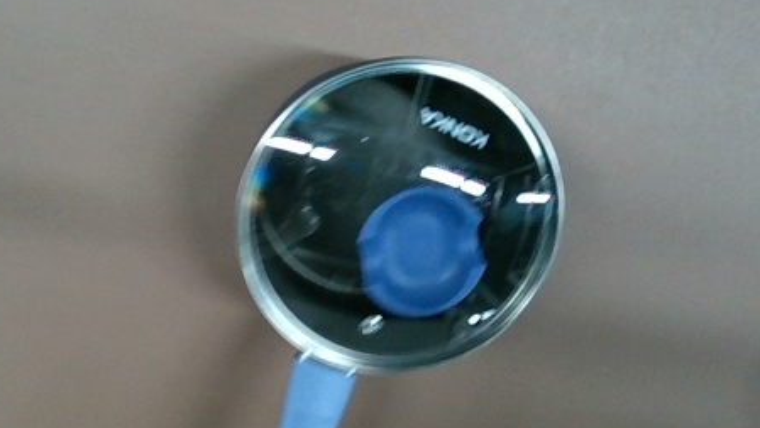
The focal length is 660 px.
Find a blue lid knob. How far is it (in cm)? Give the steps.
Location: (422, 257)
Edges: (414, 189), (431, 314)
Size in pixels = √((431 - 414)² + (314 - 189)²) = 126 px
True size ≈ 5.9 cm
Distance from the camera = focal length × true size / size in pixels = 660 × 5.9 / 126 = 30.9 cm
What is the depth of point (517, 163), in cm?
34.5
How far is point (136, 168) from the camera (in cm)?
41.3
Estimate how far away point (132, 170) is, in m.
0.41
